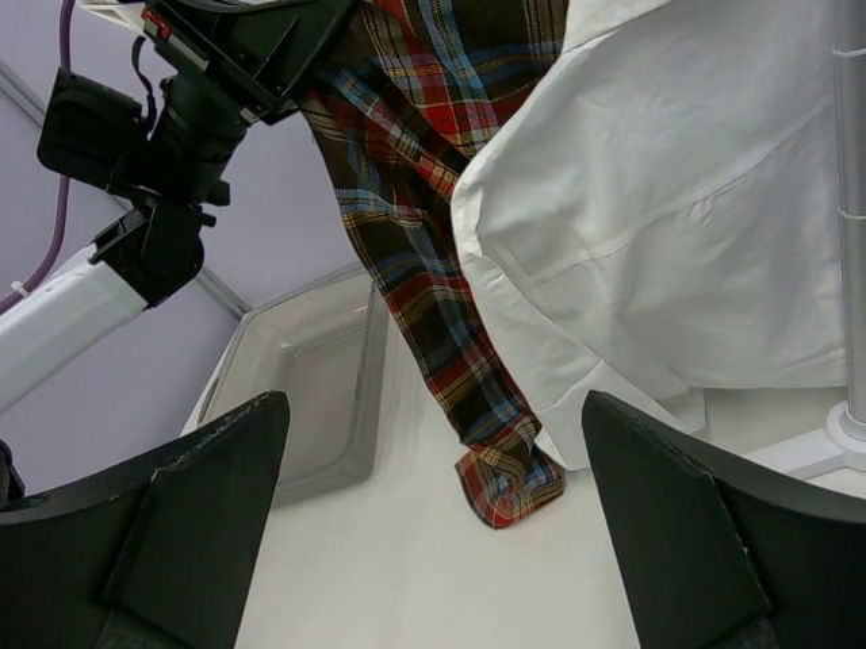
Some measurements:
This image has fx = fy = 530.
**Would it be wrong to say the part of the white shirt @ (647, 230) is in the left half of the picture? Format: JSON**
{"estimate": "yes"}

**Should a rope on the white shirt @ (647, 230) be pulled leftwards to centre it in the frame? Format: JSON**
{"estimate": "yes"}

